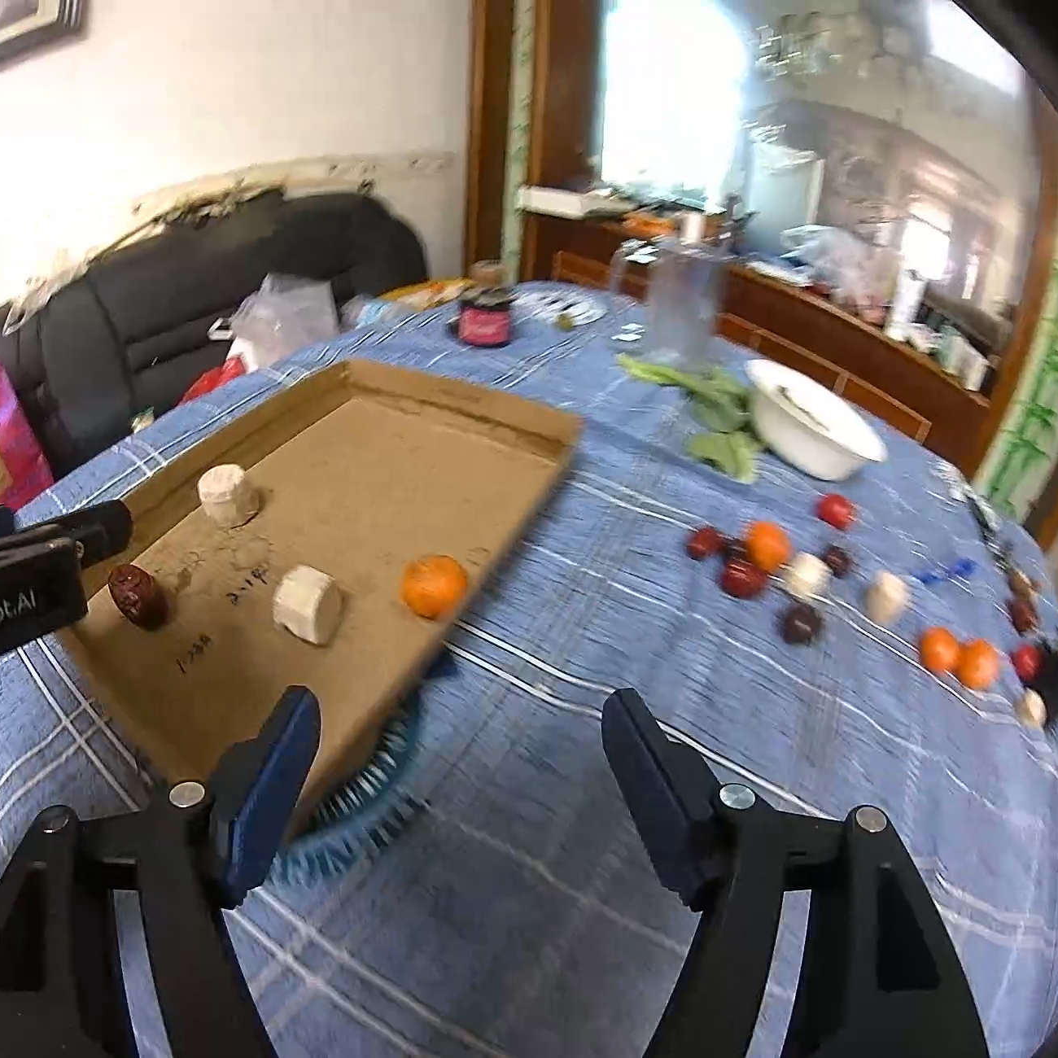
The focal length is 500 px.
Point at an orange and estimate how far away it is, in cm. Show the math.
Location: (432, 578)
Opposite edges: (401, 587), (467, 587)
Size in the image = 467 - 401 = 66 px
Real size ≈ 3.1 cm
Depth = focal length · real size / size in the image = 500 · 3.1 / 66 = 23.5 cm
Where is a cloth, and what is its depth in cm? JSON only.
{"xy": [518, 924], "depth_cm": 14.8}
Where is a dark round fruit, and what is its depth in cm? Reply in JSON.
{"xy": [802, 622], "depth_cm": 23.2}
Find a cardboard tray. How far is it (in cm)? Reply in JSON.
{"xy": [373, 468], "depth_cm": 33.2}
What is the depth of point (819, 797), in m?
0.175
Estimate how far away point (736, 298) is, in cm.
79.1
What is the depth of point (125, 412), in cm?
89.5
